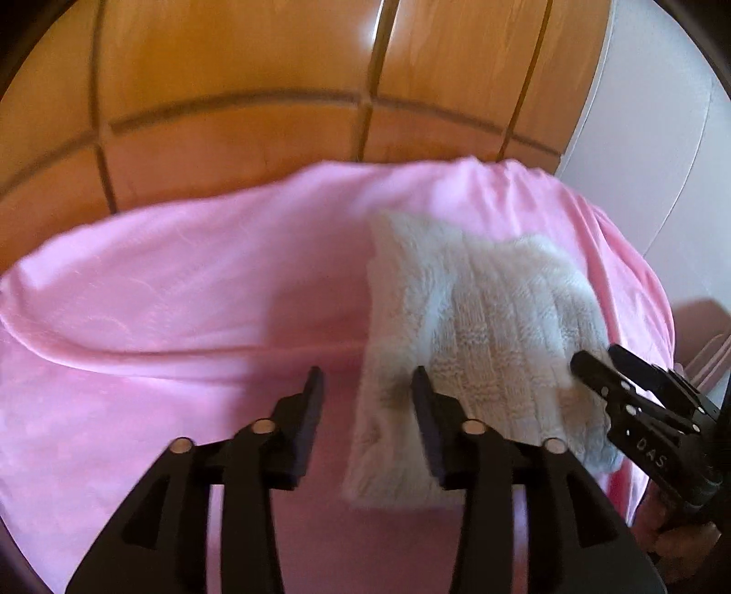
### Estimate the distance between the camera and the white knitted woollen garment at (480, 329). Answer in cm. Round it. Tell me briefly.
Around 16 cm.

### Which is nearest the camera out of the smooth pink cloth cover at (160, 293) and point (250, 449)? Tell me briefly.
Point (250, 449), by the look of it.

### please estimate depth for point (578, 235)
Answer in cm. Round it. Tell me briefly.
Maybe 43 cm.

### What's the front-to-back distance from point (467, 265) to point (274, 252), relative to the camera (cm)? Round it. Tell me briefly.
Approximately 7 cm.

